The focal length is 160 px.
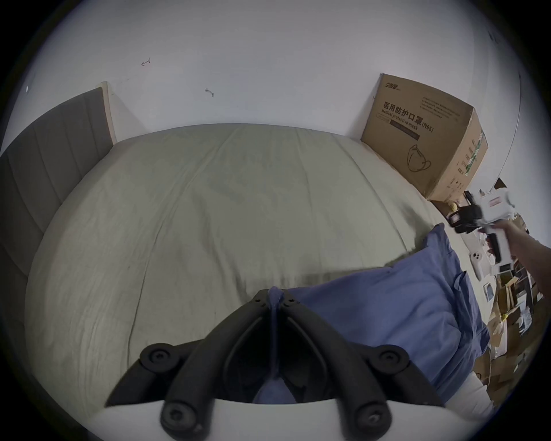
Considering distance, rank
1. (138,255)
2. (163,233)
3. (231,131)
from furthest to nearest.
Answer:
(231,131) → (163,233) → (138,255)

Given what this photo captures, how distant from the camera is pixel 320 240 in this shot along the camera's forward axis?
27.5 centimetres

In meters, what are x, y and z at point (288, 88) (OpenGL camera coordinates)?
(0.062, 0.664, -0.635)

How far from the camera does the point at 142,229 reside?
0.23 meters

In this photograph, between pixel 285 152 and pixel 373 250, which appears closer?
pixel 373 250

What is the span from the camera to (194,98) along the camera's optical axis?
57.3cm

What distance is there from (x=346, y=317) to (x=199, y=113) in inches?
36.83

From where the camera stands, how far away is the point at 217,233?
0.26m

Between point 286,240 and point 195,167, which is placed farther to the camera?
point 195,167

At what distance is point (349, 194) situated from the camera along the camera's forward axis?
1.277 ft

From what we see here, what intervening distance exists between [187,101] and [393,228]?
0.96 metres

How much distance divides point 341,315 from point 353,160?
58.5cm

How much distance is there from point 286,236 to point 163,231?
0.706 ft

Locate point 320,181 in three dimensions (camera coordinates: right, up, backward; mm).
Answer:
(118, 105, -410)

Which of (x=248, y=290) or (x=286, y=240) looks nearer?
(x=248, y=290)

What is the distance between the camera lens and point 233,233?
26.1cm

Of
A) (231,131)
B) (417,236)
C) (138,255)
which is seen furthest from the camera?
(231,131)

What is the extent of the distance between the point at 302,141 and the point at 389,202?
1.339ft

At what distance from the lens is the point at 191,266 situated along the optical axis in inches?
8.24

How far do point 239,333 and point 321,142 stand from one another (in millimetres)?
744

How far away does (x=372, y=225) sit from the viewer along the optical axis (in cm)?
32.1

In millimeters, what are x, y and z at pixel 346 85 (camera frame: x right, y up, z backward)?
(394, 752, -641)

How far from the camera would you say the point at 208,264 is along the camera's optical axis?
21.7 cm
